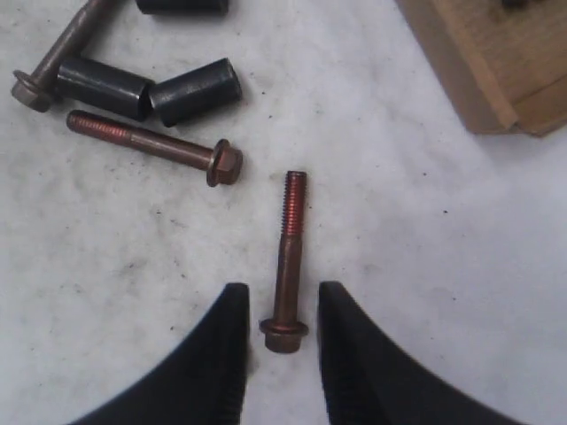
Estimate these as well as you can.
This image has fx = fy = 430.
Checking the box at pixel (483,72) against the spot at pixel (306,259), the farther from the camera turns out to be the spot at pixel (306,259).
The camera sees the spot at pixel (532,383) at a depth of 19.3 centimeters.
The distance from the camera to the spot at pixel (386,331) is 19.3 centimeters.
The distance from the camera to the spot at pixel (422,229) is 18.9 centimeters.
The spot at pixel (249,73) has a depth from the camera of 18.6 centimeters.
